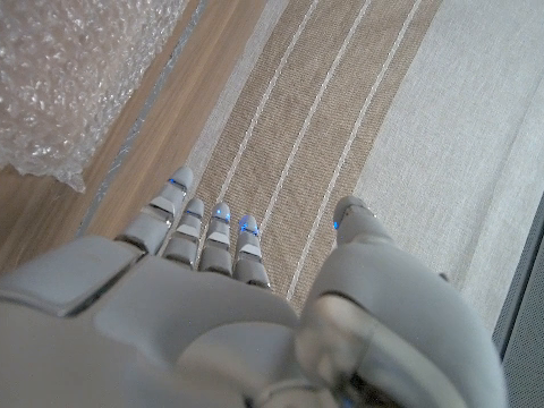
Estimate the camera's range to the spot at (469,181). Report lengths in centimetres.
Answer:
around 65.8 centimeters
Estimate the camera's range to the spot at (447,133). Report lengths in centimetres.
Answer:
around 65.7 centimeters
Estimate the camera's range to the spot at (515,320). Report lengths in centimetres.
Answer:
around 125.9 centimeters
Estimate the camera's range to the spot at (509,124). Report lengths in centimetres.
Answer:
around 69.6 centimeters
